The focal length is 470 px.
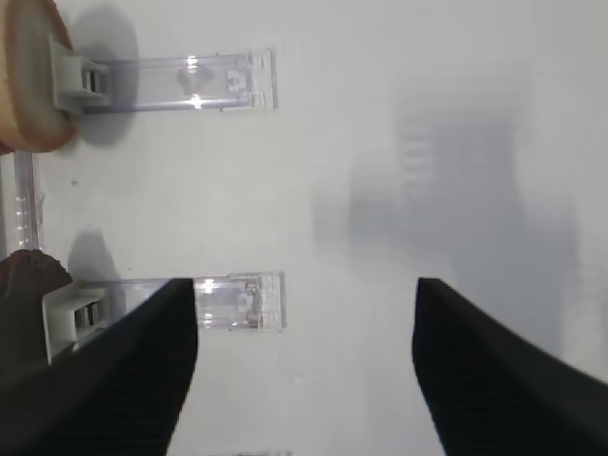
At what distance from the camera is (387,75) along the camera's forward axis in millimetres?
301

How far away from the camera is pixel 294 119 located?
30.7cm

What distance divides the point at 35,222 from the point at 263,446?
0.721 feet

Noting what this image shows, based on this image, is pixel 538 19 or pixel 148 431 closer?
pixel 148 431

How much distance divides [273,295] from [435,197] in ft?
0.41

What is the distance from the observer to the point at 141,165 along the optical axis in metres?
0.32

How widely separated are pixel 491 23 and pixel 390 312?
19.5 cm

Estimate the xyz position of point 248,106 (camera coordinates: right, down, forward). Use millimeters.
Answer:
(-37, -79, 308)

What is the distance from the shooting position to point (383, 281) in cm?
31.7

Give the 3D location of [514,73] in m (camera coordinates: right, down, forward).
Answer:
(0.132, -0.097, 0.296)

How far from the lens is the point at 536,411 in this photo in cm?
6.4

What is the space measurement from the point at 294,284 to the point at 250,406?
0.09 m

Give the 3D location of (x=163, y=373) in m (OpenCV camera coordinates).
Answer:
(-0.029, 0.030, 0.098)

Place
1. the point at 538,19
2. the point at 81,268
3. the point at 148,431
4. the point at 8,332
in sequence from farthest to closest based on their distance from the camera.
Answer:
the point at 81,268, the point at 538,19, the point at 8,332, the point at 148,431

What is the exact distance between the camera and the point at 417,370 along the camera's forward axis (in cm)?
12.0

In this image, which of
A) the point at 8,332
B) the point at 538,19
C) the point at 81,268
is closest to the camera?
the point at 8,332

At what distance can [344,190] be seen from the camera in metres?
0.31

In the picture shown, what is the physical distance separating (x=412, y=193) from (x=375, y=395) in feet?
0.46

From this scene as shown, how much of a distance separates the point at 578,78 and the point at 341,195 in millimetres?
164

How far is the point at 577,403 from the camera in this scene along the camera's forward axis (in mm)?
66

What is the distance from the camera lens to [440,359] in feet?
0.34

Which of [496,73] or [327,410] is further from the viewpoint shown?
[327,410]

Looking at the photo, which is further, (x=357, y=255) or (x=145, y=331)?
(x=357, y=255)
